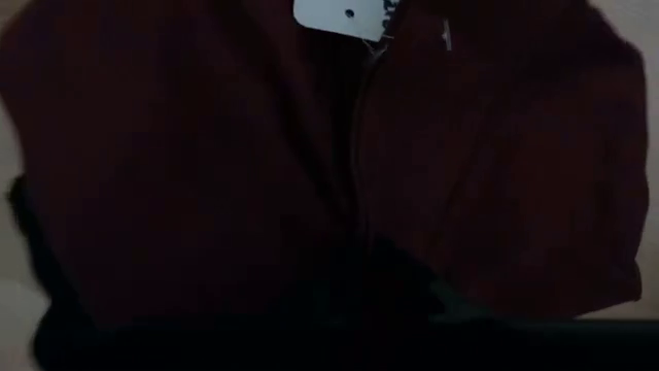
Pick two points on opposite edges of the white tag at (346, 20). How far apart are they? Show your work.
Real size ≈ 3.7 cm
Endpoints: (298, 20), (388, 20)
Size in the image = 388 − 298 = 90 px
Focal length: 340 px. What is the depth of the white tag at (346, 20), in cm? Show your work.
Depth = focal length × real size ÷ size in the image = 340 × 3.7 ÷ 90 = 14.0 cm
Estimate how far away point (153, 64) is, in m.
0.13
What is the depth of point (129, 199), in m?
0.13
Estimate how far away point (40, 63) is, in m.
0.12
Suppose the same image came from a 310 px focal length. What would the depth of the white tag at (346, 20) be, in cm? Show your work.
Depth = focal length × real size ÷ size in the image = 310 × 3.7 ÷ 90 = 12.7 cm
